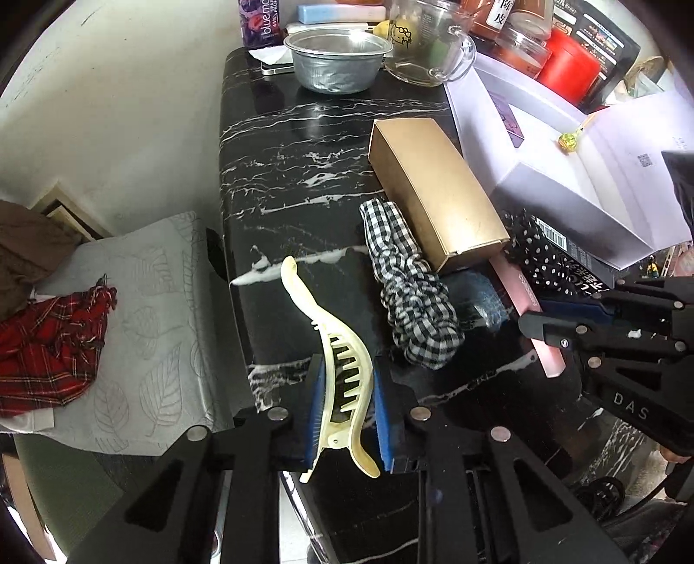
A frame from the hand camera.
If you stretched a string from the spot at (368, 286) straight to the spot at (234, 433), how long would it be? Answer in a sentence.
Going straight from the spot at (368, 286) to the spot at (234, 433) covers 10.2 cm.

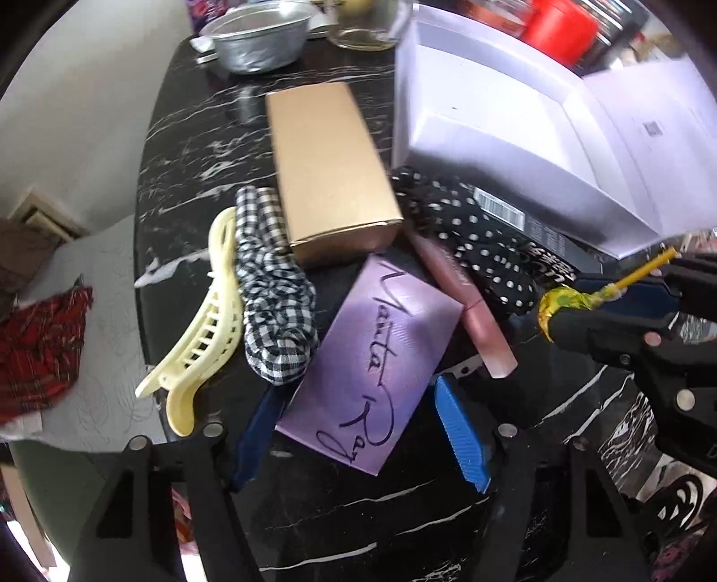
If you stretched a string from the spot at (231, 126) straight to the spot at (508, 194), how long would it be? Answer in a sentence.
Going straight from the spot at (231, 126) to the spot at (508, 194) covers 18.8 cm.

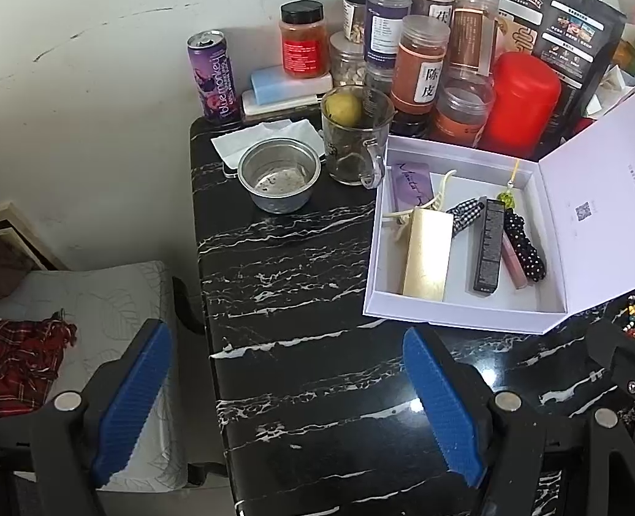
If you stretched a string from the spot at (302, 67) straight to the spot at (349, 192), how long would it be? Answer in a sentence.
Going straight from the spot at (302, 67) to the spot at (349, 192) covers 19.1 cm.

